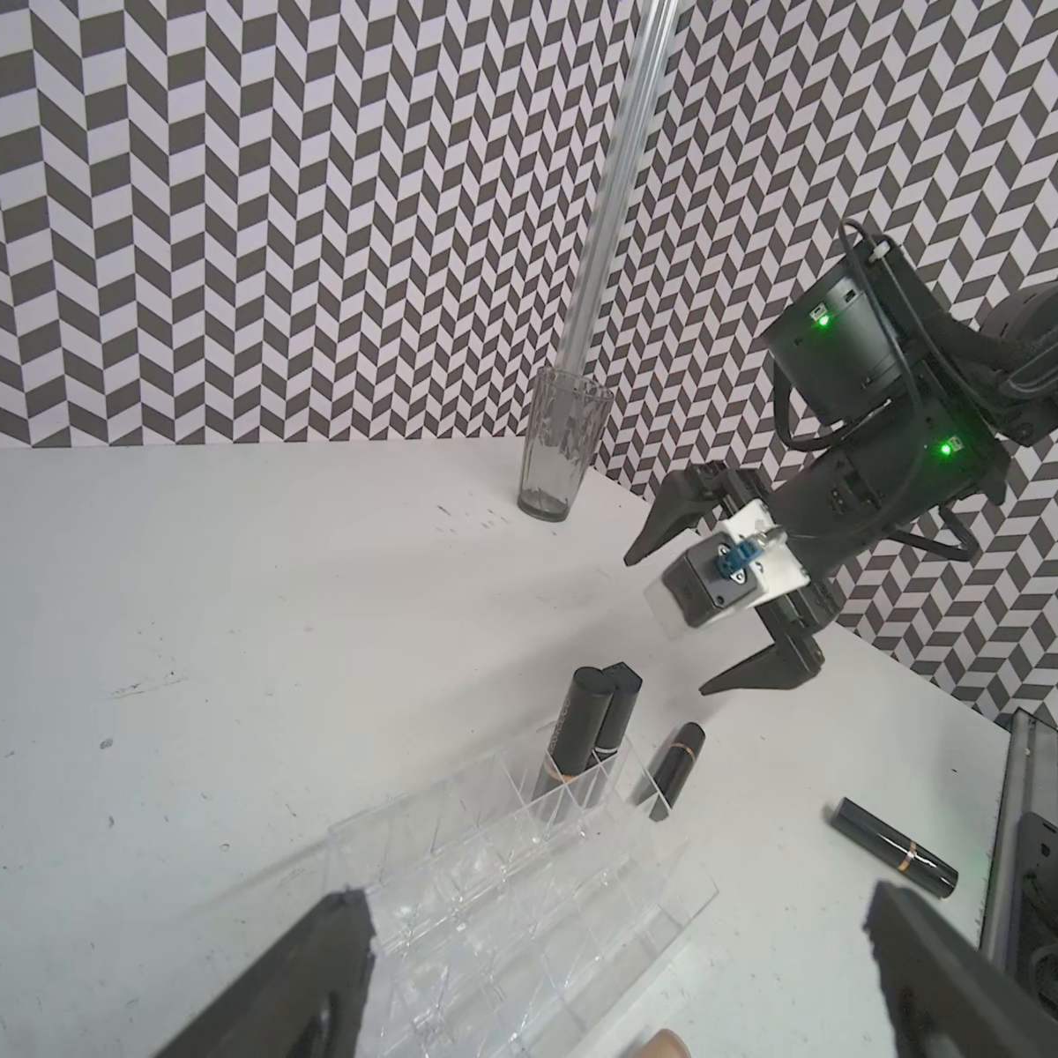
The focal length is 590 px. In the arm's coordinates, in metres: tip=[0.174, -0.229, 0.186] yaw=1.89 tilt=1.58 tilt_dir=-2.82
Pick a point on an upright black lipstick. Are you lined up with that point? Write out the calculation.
Upright black lipstick: at (571, 733)
Going straight down, the gripper lands: below the image
Gap right in the image ≈ 0.029 m
Gap up in the image ≈ 0.180 m
Image right, in the arm's axes = (cos(yaw), sin(yaw)) = (cos(1.89), sin(1.89)) = (-0.314, 0.949)
Image up, in the arm's axes = (-sin(yaw), cos(yaw)) = (-0.949, -0.314)
Move = gap right * image right + gap up * image up = 0.029 * (-0.314, 0.949) + 0.180 * (-0.949, -0.314) = (-0.180, -0.029) m
New position = tip + move = (0.174, -0.229) + (-0.180, -0.029) = (-0.006, -0.258) m
Length of the move = sqrt((-0.180)^2 + (-0.029)^2) = 0.182 m
Lined up (within 0.02 m)? 0.182 >= 0.02, so no
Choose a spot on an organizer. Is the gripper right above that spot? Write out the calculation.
Organizer: at (523, 879)
Going straight down, the gripper lands: below the image
Gap right in the image ≈ 0.020 m
Gap up in the image ≈ 0.133 m
Image right, in the arm's axes = (cos(yaw), sin(yaw)) = (cos(1.89), sin(1.89)) = (-0.314, 0.949)
Image up, in the arm's axes = (-sin(yaw), cos(yaw)) = (-0.949, -0.314)
Move = gap right * image right + gap up * image up = 0.020 * (-0.314, 0.949) + 0.133 * (-0.949, -0.314) = (-0.132, -0.023) m
New position = tip + move = (0.174, -0.229) + (-0.132, -0.023) = (0.042, -0.252) m
Length of the move = sqrt((-0.132)^2 + (-0.023)^2) = 0.134 m
Lined up (within 0.02 m)? 0.134 >= 0.02, so no
